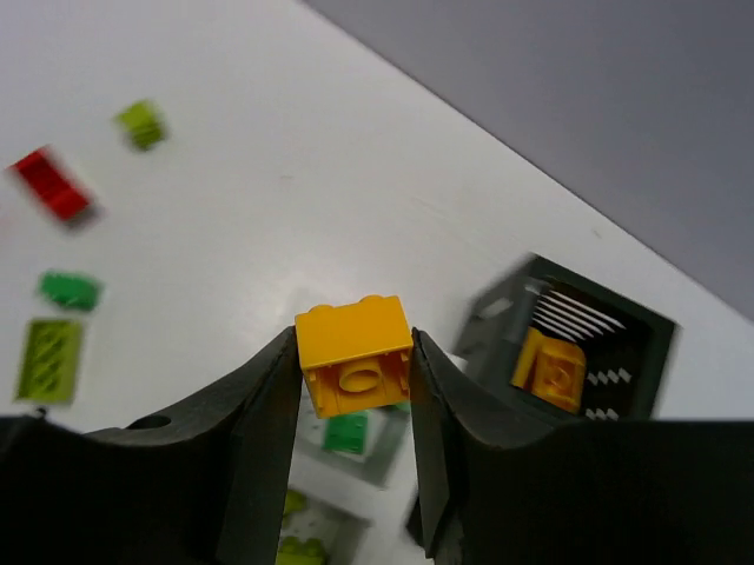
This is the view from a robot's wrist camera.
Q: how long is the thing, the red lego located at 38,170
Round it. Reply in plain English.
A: That's around 6 cm.
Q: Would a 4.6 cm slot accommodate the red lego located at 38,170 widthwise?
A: Yes.
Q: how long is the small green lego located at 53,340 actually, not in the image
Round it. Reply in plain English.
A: Somewhere around 6 cm.
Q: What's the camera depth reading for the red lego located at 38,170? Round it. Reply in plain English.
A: The camera is 37 cm from the red lego located at 38,170.
